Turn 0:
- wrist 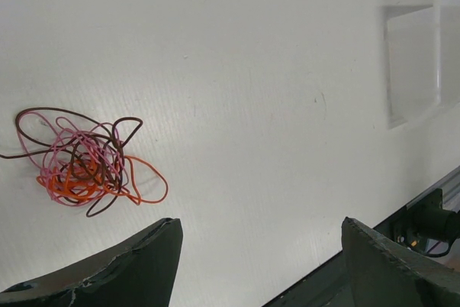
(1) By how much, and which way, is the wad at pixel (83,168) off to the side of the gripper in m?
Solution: 0.130 m to the left
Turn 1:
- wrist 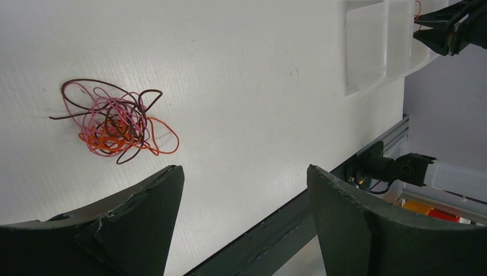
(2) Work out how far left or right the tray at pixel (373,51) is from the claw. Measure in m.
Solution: 0.239 m to the right
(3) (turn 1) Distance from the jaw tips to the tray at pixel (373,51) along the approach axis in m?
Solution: 0.350 m
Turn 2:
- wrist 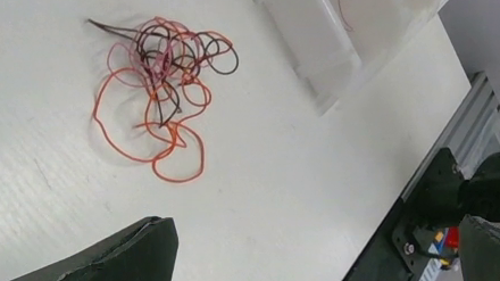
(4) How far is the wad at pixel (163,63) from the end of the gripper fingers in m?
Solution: 0.326 m
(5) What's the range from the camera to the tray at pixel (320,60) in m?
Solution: 0.515 m
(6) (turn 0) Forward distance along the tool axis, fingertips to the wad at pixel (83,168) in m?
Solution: 0.080 m
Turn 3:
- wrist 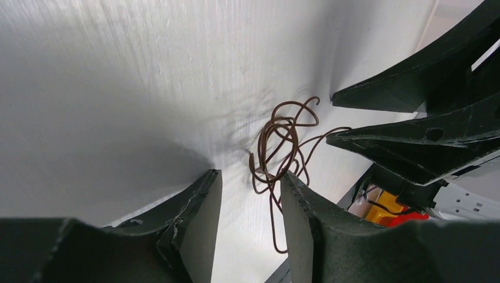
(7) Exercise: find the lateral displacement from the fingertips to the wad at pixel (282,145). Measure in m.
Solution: 0.023 m to the right
